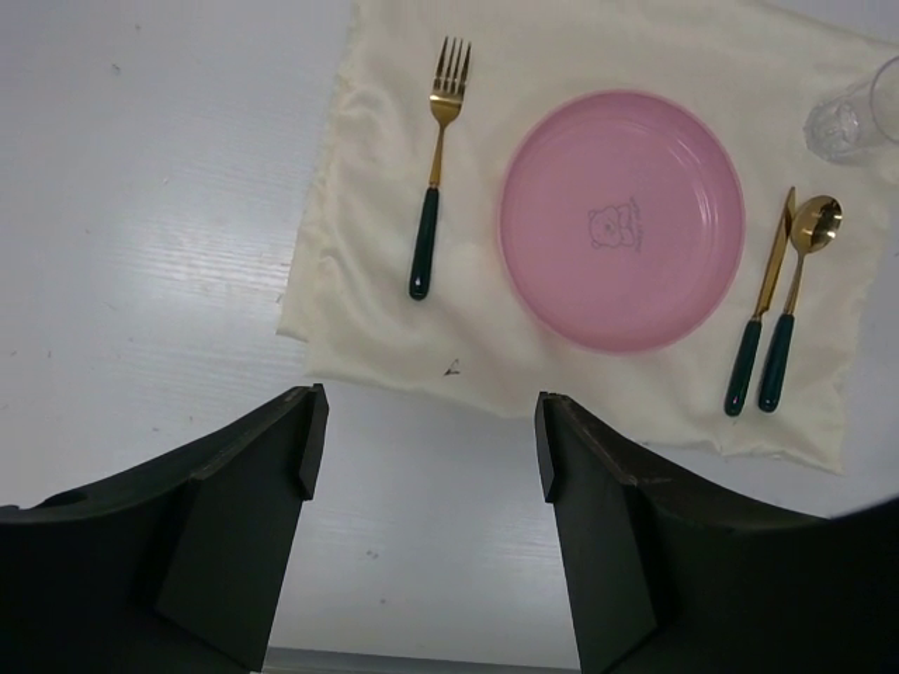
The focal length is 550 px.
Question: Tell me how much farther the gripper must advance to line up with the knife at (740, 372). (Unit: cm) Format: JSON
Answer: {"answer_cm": 19.1}

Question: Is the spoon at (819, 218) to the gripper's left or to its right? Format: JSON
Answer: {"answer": "right"}

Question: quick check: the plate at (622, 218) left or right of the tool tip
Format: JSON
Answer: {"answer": "right"}

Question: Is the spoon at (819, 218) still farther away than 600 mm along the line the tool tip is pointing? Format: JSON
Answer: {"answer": false}

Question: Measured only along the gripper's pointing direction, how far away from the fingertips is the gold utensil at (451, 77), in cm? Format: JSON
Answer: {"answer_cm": 33.1}

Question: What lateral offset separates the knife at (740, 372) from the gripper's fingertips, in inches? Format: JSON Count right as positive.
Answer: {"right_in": 9.7}

